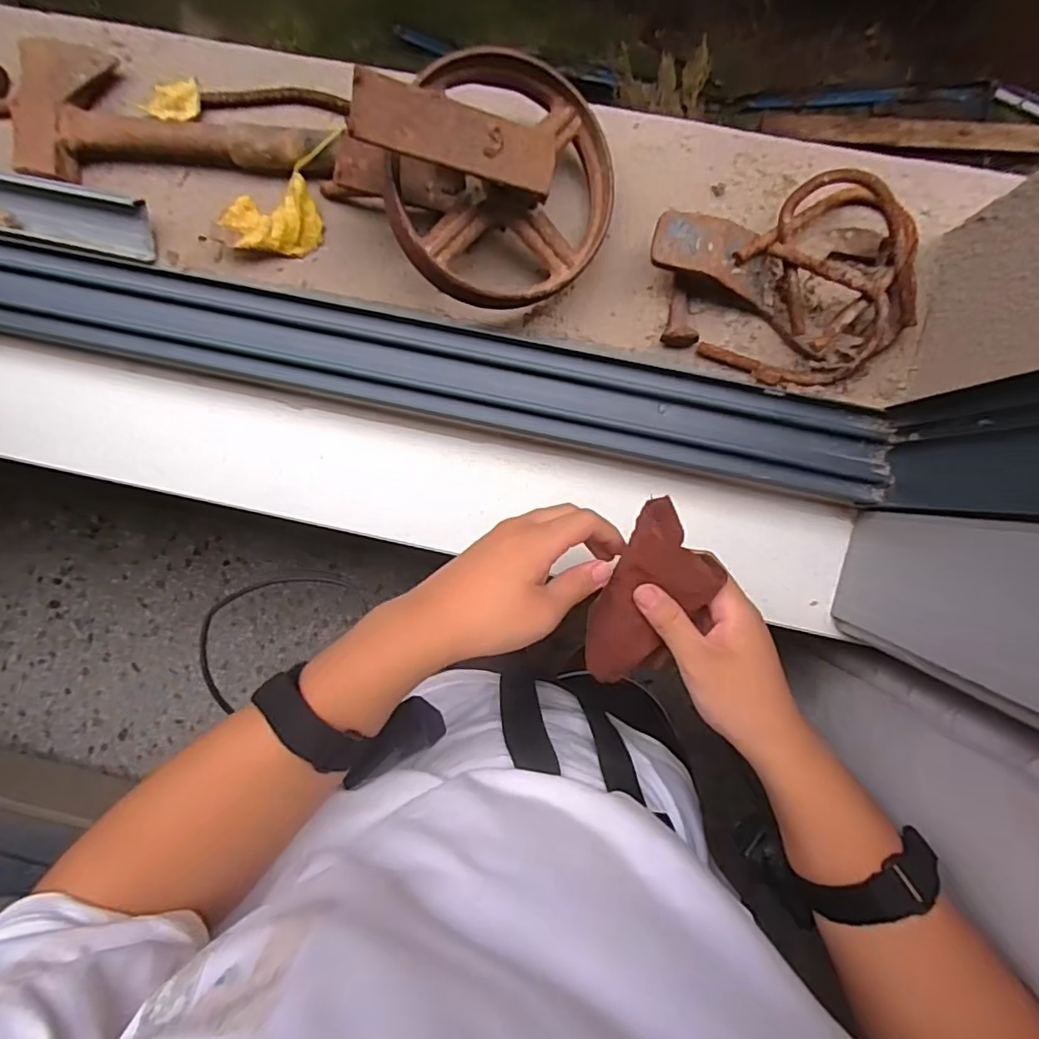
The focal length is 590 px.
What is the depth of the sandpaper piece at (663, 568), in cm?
39.1
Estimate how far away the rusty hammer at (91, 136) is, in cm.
50.6
